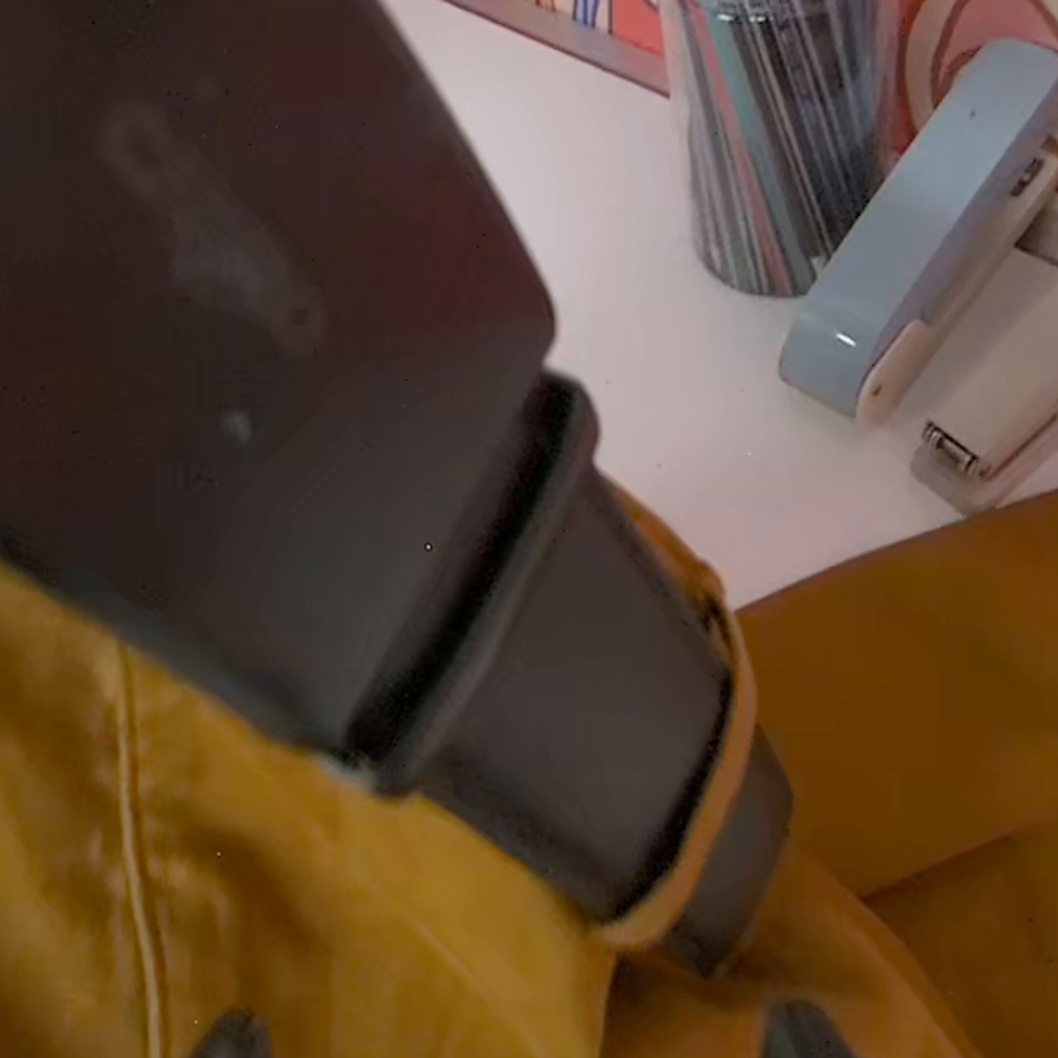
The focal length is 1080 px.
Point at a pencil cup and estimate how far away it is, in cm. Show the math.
Location: (778, 42)
Edge pixels: (683, 112), (889, 87)
Size in pixels = sqrt((889 - 683)^2 + (112 - 87)^2) = 208 px
Physical size: about 7.7 cm
Depth = focal length * physical size / size in pixels = 1080 * 7.7 / 208 = 40.0 cm
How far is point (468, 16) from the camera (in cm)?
63.7
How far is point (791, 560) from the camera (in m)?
0.410
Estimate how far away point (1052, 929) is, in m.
0.327
